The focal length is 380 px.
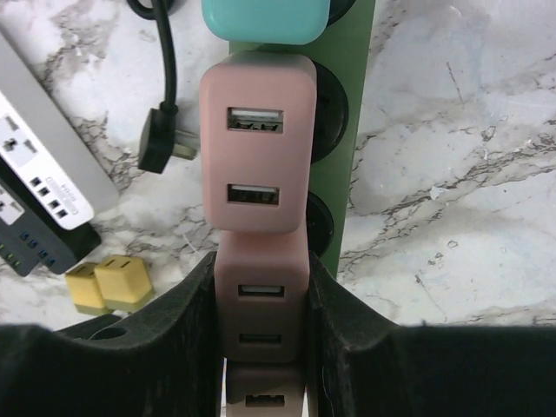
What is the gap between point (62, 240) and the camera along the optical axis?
320 mm

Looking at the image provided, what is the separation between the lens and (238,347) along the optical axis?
11.6cm

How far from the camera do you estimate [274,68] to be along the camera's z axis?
89mm

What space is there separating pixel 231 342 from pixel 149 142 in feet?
0.528

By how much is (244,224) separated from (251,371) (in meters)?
0.051

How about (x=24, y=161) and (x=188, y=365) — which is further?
(x=24, y=161)

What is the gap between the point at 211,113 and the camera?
89 millimetres

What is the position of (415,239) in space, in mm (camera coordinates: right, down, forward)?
(90, 20, 245)

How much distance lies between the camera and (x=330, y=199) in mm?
165

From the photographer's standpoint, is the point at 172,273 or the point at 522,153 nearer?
the point at 522,153

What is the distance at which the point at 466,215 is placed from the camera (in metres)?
0.227

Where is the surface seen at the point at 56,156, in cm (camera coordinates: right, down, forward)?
(-16.5, -3.8, 27.9)

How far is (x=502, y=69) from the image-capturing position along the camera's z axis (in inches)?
7.42

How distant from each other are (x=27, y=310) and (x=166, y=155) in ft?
1.174

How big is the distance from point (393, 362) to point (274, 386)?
0.100m

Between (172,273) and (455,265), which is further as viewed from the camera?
(172,273)

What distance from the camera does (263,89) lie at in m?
0.088

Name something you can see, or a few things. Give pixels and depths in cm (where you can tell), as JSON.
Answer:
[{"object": "pink plug", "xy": [261, 299], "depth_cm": 10.9}, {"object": "loose black cable plug", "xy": [159, 148]}, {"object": "green socket strip", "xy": [359, 88]}]
